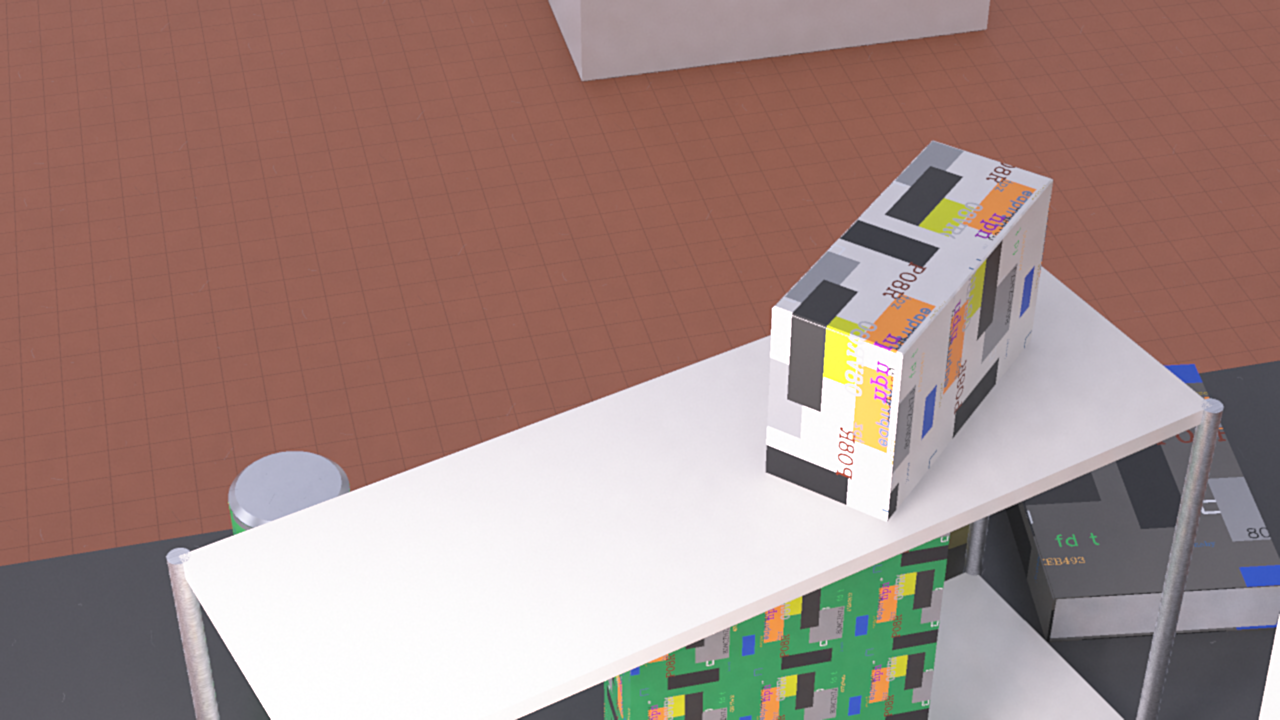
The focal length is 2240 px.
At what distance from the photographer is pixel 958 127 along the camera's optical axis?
3.04 meters

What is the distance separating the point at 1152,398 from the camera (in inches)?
42.71

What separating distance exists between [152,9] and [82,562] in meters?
2.07

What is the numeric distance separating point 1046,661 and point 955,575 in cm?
9.1

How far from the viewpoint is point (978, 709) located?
49.09 inches

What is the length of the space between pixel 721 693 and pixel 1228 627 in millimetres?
362

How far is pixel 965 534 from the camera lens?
1360 mm

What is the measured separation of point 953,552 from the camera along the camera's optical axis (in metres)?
1.36

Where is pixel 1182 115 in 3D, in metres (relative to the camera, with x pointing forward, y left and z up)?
(3.060, -0.742, 0.335)

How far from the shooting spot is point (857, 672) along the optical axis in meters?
1.12

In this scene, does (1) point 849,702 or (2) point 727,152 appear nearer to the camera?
(1) point 849,702

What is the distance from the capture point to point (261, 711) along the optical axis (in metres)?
1.26

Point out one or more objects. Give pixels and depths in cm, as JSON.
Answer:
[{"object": "box", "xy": [904, 328], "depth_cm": 96.9}]

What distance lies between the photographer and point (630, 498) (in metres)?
1.03

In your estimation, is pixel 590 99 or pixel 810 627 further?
pixel 590 99

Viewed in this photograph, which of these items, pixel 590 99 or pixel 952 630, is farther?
pixel 590 99

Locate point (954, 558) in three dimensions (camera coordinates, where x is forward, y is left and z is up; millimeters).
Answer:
(1355, -191, -120)

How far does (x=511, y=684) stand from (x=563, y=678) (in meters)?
0.02
